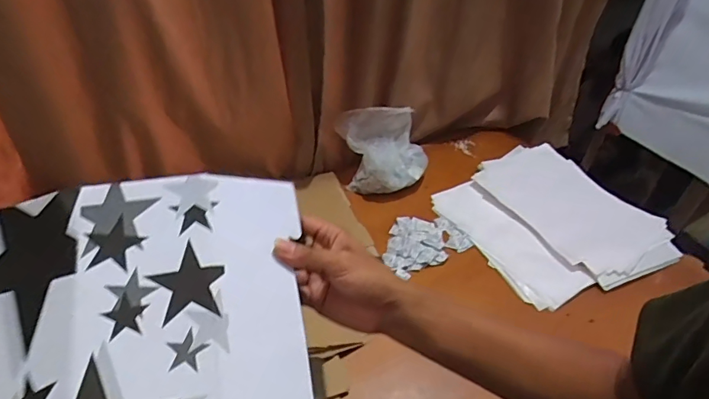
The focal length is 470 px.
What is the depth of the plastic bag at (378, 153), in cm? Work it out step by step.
Edge pixels: (412, 109), (348, 189)
Actual size ~ 24.2 cm
Apparent size = sqrt((412 - 348)**2 + (189 - 109)**2) = 102 px
Distance = focal length * actual size / apparent size = 470 * 24.2 / 102 = 111.5 cm
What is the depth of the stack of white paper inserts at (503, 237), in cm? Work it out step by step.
Edge pixels: (438, 192), (570, 298)
Actual size ~ 36.6 cm
Apparent size = sqrt((570 - 438)**2 + (298 - 192)**2) = 169 px
Distance = focal length * actual size / apparent size = 470 * 36.6 / 169 = 101.8 cm
